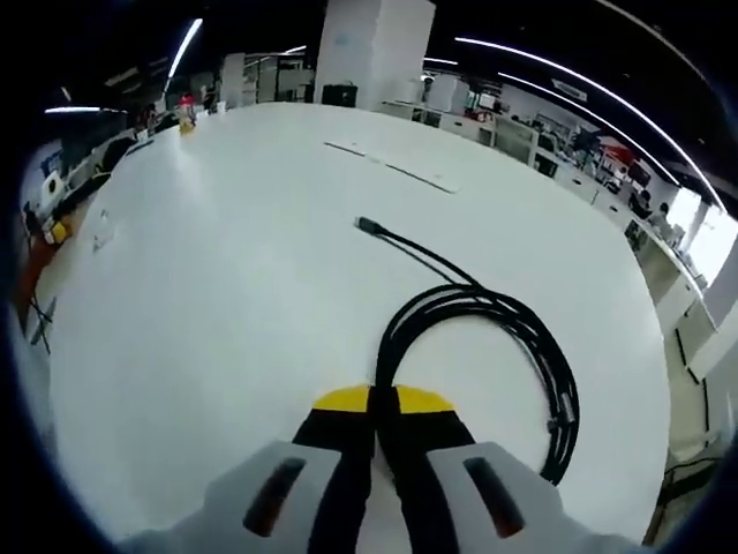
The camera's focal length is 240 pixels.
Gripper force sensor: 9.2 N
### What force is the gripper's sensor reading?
9.2 N

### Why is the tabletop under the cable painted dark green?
The tabletop isn't dark green; it is white.

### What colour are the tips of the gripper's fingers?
Yellow

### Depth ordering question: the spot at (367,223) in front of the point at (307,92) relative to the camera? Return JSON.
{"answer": true}

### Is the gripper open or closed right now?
The gripper is closed, with its two fingertips brought together.

